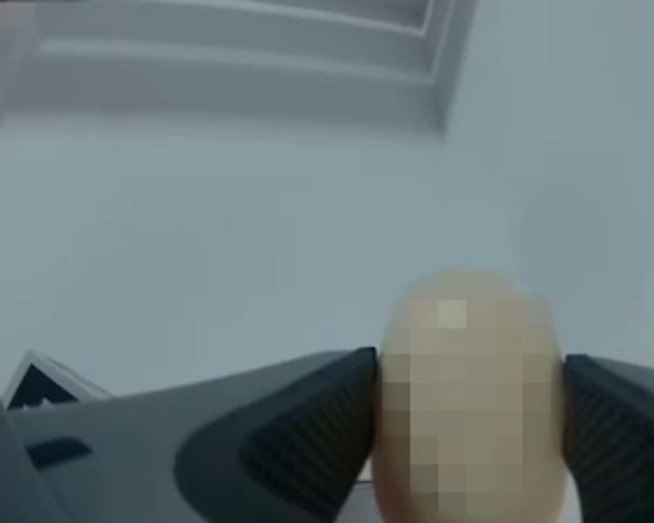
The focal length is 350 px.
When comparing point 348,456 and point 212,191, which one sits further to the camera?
point 212,191

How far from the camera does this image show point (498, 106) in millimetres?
522

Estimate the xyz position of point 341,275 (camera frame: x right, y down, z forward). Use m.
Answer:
(0.023, 0.024, 0.628)

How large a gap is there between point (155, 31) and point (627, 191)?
0.929 meters

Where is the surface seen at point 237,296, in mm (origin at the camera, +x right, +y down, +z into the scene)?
(-139, 56, 598)

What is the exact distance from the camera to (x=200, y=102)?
67.4 cm

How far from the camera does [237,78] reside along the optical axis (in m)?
0.698

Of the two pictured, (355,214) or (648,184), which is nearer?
(648,184)

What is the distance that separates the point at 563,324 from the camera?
1.404 feet

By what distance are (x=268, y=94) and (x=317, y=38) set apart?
211mm

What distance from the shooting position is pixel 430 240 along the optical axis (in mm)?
665

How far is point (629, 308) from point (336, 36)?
0.832 metres

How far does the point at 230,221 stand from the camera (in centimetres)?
62.6

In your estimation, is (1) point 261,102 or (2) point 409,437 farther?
(1) point 261,102

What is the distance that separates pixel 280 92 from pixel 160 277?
1.350 ft

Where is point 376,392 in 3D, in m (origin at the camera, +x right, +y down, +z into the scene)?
(0.013, 0.039, 0.106)

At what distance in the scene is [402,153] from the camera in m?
0.707

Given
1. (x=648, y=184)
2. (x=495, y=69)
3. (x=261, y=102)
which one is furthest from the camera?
(x=261, y=102)

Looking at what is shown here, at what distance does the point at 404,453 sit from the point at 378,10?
3.345 ft

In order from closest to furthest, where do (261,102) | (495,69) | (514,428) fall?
(514,428)
(495,69)
(261,102)

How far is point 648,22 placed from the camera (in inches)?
8.40

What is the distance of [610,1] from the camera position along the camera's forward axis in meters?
0.255

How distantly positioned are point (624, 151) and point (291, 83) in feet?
2.131
